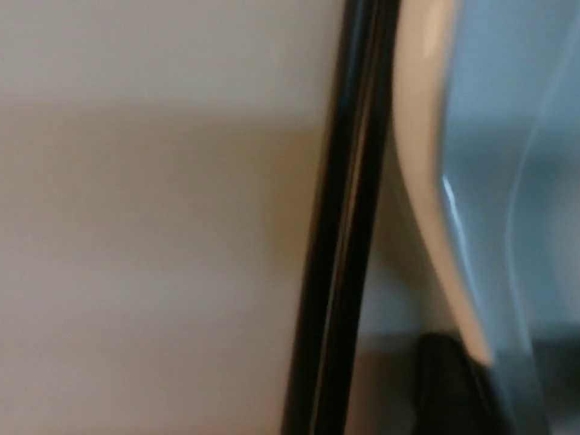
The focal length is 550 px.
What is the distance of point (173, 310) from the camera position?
12.3 cm

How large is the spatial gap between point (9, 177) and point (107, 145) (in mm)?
22

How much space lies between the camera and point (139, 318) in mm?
124

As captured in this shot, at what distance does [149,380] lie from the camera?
0.128 meters

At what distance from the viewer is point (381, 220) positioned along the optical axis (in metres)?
0.116

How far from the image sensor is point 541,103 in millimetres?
109

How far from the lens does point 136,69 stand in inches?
4.41

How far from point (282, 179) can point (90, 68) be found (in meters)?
0.043

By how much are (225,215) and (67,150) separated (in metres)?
0.034

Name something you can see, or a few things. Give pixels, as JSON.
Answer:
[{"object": "chopsticks", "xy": [341, 241]}, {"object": "spoon", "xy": [425, 150]}]

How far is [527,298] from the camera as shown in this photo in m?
0.116

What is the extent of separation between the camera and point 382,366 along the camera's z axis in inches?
4.82

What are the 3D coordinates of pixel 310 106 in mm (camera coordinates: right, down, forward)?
(4, -23, 111)

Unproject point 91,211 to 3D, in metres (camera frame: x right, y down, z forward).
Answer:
(-0.042, -0.001, 0.120)
